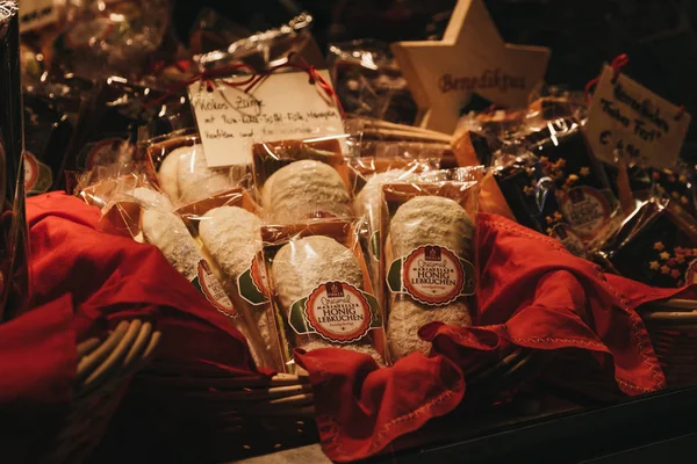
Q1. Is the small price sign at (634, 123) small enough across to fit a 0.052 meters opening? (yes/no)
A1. No.

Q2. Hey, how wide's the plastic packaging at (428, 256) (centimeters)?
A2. 6.6 centimeters.

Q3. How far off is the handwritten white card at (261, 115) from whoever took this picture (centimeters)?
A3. 93.6 centimeters.

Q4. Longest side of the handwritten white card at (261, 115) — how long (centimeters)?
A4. 12.5 centimeters.

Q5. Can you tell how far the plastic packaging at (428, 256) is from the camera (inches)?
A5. 30.3 inches.

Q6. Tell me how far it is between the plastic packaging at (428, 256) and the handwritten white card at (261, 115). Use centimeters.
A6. 24.9 centimeters.

